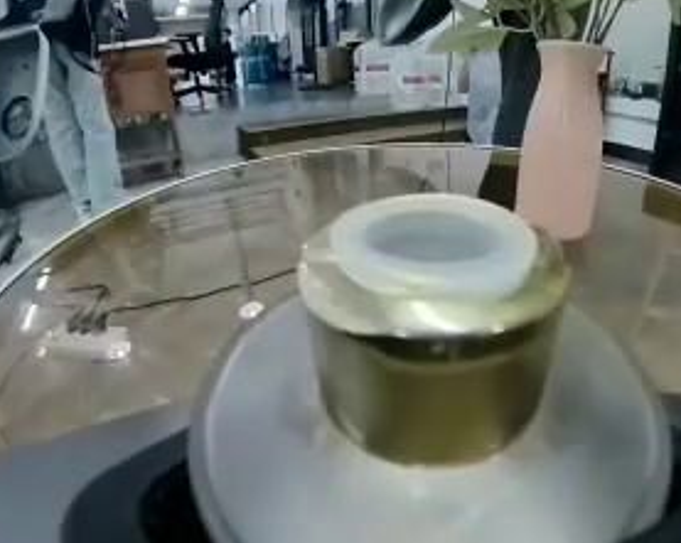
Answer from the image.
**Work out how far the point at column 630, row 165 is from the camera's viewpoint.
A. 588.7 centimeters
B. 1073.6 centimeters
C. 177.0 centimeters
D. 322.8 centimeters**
C.

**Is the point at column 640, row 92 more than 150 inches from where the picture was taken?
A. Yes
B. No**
B.

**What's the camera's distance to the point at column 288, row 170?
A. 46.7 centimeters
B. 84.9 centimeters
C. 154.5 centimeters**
A.

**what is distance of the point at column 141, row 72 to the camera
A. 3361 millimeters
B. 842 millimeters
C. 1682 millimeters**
C.

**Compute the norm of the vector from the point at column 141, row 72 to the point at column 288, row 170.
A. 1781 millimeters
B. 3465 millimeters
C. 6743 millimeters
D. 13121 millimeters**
A.

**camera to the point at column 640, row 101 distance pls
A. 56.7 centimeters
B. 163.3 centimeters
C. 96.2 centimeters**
B.

